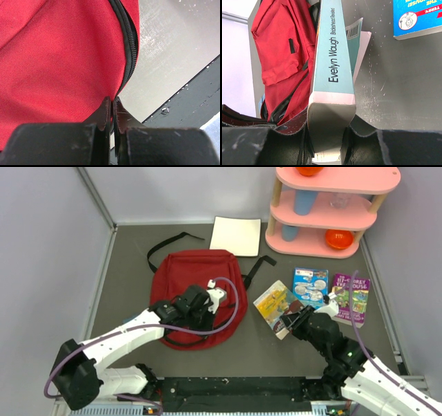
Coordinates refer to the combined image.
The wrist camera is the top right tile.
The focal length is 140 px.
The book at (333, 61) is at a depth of 0.078 m.
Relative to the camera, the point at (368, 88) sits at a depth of 0.247 m.
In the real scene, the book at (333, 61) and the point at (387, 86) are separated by 0.171 m, point to point.
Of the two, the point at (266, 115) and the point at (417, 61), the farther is the point at (266, 115).
